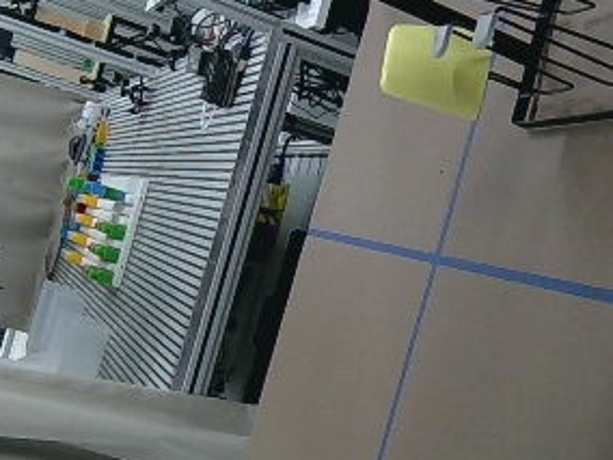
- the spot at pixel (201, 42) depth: 8.1 ft
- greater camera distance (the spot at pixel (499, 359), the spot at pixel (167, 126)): the spot at pixel (167, 126)
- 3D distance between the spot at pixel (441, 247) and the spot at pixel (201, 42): 5.3 ft
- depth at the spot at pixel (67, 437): 5.9 ft
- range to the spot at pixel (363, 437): 3.5 ft
